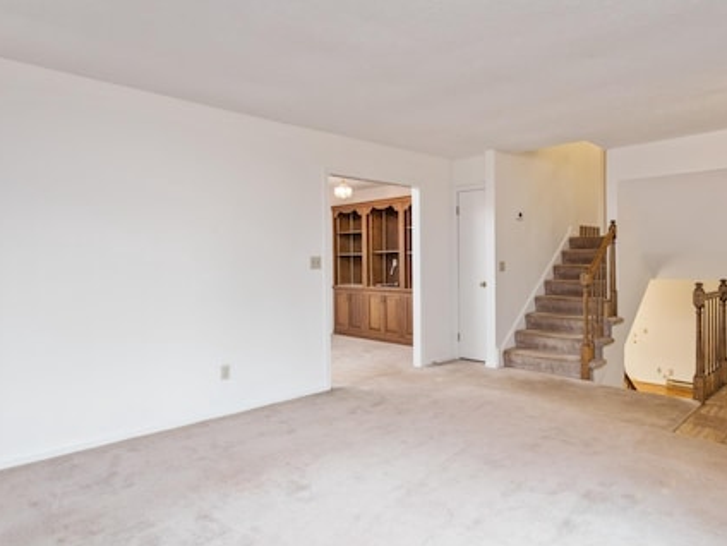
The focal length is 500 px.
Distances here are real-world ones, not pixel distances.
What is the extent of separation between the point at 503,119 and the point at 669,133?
172 cm

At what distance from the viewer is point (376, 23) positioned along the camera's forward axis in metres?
2.41

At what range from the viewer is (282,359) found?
14.7ft

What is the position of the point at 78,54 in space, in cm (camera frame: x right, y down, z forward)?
(-159, -124, 305)

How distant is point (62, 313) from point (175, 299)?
693 mm

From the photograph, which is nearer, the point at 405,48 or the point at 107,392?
the point at 405,48

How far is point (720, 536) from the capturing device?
2.00 m

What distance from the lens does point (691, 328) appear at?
285 inches

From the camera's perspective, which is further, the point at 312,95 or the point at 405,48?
the point at 312,95

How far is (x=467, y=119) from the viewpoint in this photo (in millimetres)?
4063

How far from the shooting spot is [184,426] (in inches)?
154

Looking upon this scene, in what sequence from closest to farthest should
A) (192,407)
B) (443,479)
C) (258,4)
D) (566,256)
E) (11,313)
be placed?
1. (258,4)
2. (443,479)
3. (11,313)
4. (192,407)
5. (566,256)

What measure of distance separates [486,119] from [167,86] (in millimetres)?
2391

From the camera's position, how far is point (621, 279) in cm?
544

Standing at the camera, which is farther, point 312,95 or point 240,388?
point 240,388

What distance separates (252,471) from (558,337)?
3.65m

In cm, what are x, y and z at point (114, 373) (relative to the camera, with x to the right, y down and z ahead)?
(-166, 68, 363)

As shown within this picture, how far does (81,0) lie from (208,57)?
2.28 feet

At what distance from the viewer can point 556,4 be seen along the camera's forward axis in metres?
2.13

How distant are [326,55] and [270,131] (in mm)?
1582

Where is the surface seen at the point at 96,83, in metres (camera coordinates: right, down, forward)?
(-1.71, -1.24, 3.51)

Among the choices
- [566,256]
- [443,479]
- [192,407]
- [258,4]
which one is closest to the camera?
[258,4]

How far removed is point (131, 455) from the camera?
337cm
